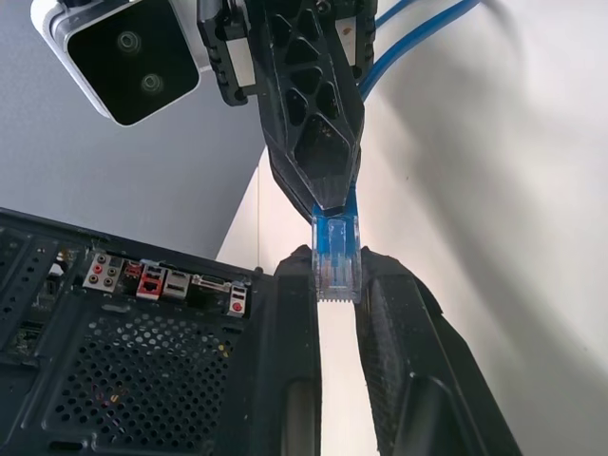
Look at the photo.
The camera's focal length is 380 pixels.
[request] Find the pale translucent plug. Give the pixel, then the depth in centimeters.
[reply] column 337, row 255, 9cm
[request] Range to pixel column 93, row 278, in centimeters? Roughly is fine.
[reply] 30
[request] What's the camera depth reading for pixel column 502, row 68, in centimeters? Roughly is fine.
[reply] 17
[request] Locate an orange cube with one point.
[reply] No orange cube in view
